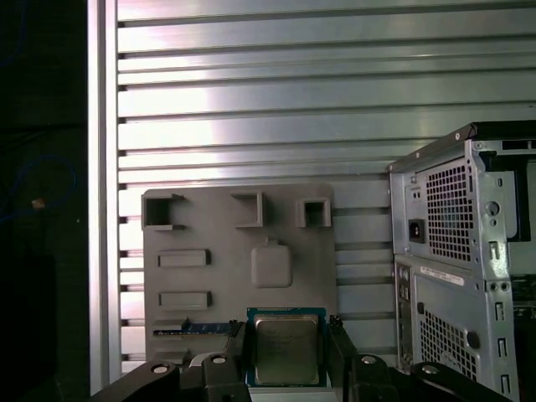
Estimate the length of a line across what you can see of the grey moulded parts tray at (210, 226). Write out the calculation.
True size ~ 21.9 cm
Edge pixels: (143, 274), (335, 265)
Size in pixels = sqrt((335 - 143)**2 + (274 - 265)**2) = 192 px
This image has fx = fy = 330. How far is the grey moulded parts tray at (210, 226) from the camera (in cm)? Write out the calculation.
Depth = focal length * true size / size in pixels = 330 * 21.9 / 192 = 37.6 cm
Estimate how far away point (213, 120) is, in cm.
39.4
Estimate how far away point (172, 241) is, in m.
0.381
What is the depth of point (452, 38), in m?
0.391
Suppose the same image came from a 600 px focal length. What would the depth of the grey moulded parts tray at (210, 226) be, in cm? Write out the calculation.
Depth = focal length * true size / size in pixels = 600 * 21.9 / 192 = 68.4 cm
